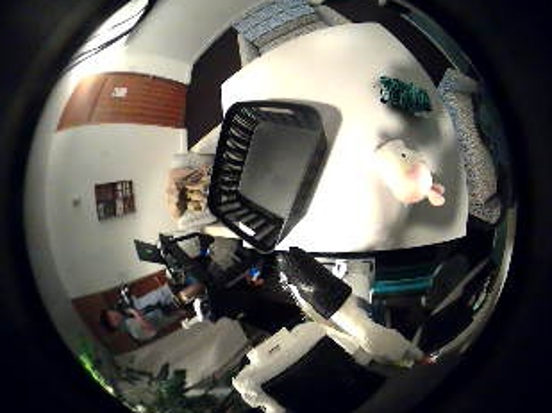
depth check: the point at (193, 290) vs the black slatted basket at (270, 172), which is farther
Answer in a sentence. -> Given the point at (193, 290) and the black slatted basket at (270, 172), the farther one from the lens is the point at (193, 290).
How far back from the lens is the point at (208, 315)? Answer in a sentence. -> Relative to the camera, the point at (208, 315) sits at a depth of 28.2 inches.
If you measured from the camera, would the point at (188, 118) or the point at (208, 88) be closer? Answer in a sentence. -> From the camera's viewpoint, the closer of the point at (188, 118) and the point at (208, 88) is the point at (208, 88).
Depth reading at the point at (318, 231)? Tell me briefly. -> The point at (318, 231) is at a depth of 15.4 inches.
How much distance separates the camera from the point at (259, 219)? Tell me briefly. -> The depth of the point at (259, 219) is 18.5 inches.
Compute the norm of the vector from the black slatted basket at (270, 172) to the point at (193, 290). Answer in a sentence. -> Between the black slatted basket at (270, 172) and the point at (193, 290), the distance is 33.1 inches.
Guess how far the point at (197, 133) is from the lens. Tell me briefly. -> The depth of the point at (197, 133) is 76.2 inches.
